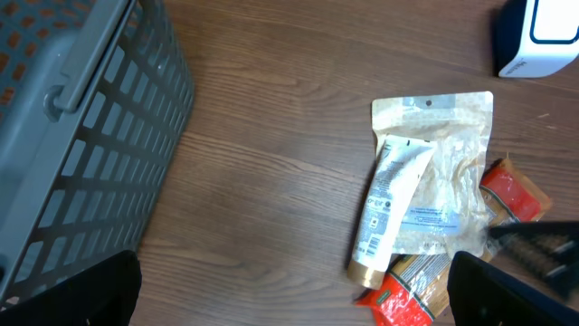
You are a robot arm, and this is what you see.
Prompt: If the gripper is at the image centre, which way, left or right, must it move in the image to get away from the grey basket near (x=97, y=81)?
Response: right

Prompt: If the image were mistakenly rotated a full 360 degrees, which side of centre would the white tube land on, left or right?
Response: right

